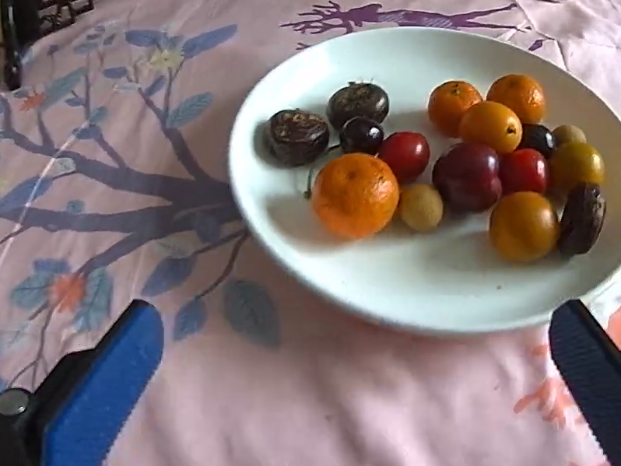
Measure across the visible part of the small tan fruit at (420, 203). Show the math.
True size: about 2.6 cm
Endpoints: (418, 233), (423, 183)
Apparent size = sqrt((423 - 418)^2 + (233 - 183)^2) = 50 px
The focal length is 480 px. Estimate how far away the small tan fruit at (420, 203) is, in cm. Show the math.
Depth = focal length * true size / apparent size = 480 * 2.6 / 50 = 25.0 cm
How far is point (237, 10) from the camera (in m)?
0.461
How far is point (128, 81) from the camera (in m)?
0.377
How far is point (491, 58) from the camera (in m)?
0.358
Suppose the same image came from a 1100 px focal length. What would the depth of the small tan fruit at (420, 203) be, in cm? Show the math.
Depth = focal length * true size / apparent size = 1100 * 2.6 / 50 = 57.2 cm
